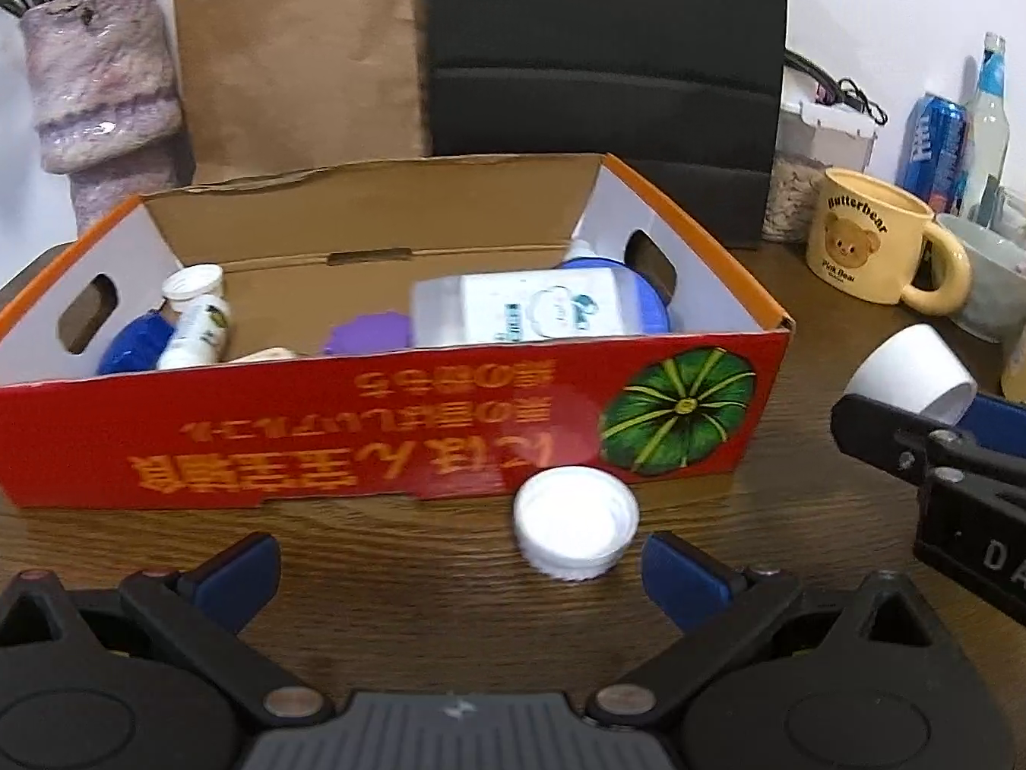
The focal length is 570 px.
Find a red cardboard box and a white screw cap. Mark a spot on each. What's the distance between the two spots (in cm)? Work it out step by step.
Red cardboard box: at (367, 414), depth ≈ 18.0 cm
White screw cap: at (576, 524), depth ≈ 18.3 cm
Offset in the image plane ≈ 7.8 cm
Depth offset = 18.3 - 18.0 = 0.3 cm
Straight-line distance = √(offset in the image plane² + depth offset²) = √(7.8² + 0.3²) = 7.8 cm
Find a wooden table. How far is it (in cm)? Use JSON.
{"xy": [390, 574], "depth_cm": 18.8}
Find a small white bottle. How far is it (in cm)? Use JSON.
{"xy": [196, 331], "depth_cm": 26.4}
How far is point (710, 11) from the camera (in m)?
0.300
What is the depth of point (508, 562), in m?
0.191
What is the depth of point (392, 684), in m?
0.155
